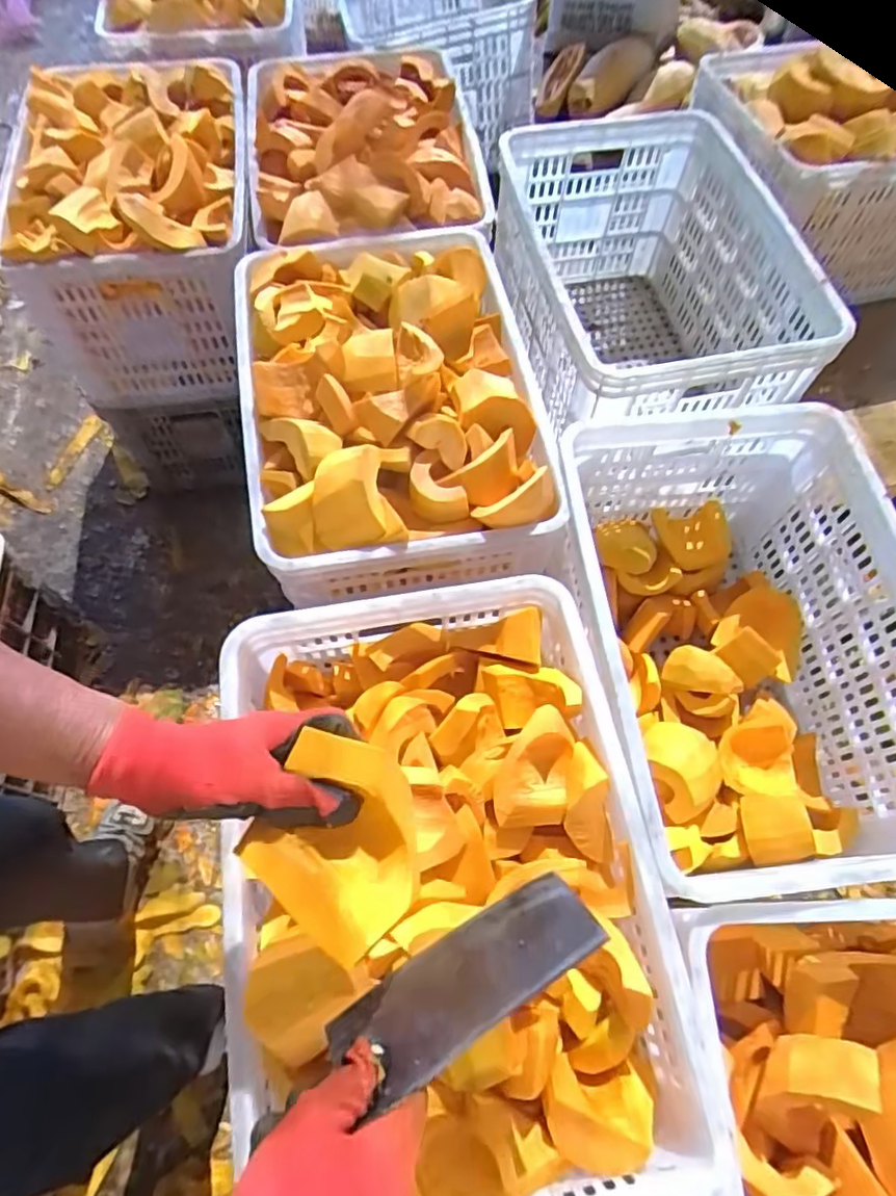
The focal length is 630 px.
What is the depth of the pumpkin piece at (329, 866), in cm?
38.6
